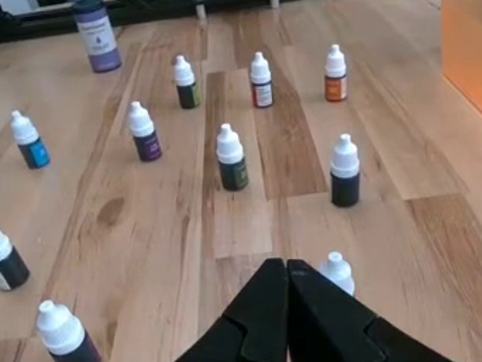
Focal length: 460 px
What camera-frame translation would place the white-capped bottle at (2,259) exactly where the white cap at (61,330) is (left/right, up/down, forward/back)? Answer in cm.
right by 5.8, down by 2.3, back by 6.2
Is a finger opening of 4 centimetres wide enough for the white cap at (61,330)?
Yes
